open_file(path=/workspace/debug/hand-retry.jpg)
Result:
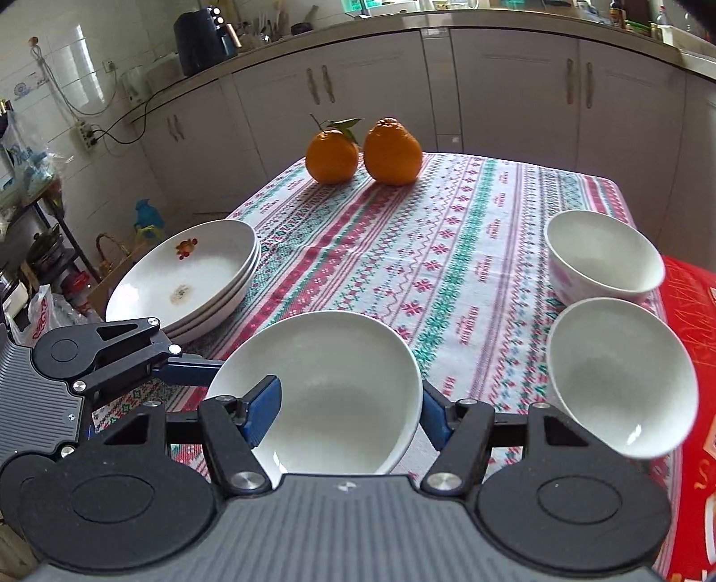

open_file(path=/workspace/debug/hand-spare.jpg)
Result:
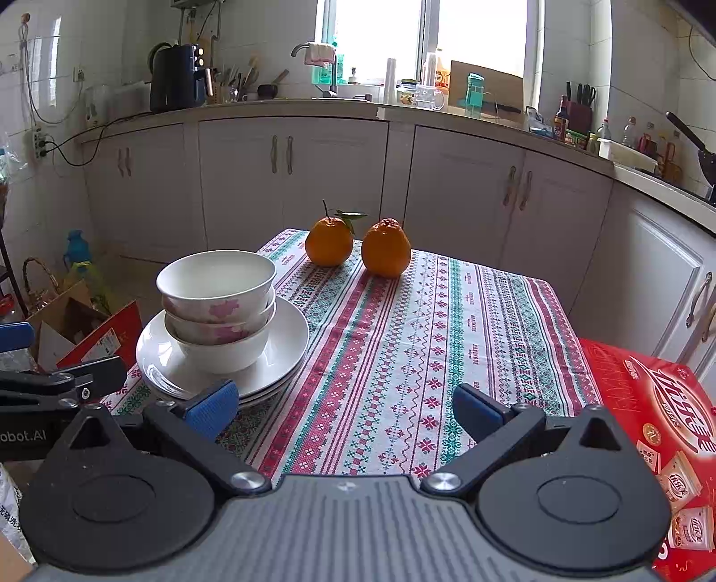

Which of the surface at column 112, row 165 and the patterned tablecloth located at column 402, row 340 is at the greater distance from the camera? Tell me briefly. Farther: the surface at column 112, row 165
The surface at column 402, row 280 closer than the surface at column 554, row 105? yes
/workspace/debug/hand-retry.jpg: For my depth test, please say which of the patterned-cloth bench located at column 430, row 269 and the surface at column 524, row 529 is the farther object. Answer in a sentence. The patterned-cloth bench located at column 430, row 269 is deeper.
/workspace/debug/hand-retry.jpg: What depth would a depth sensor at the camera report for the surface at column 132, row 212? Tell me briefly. Approximately 152.8 centimetres.
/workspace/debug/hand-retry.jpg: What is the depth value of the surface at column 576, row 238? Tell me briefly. Looks like 23.7 centimetres.
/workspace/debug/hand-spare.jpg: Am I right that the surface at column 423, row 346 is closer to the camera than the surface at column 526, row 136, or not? yes
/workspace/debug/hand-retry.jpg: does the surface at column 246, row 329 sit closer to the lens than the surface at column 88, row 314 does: yes
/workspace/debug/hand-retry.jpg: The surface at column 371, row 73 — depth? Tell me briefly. About 85.9 centimetres from the camera.
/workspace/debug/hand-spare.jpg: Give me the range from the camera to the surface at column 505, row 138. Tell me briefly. 87.1 centimetres.
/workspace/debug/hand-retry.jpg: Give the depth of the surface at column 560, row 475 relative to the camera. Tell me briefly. 5.0 centimetres.
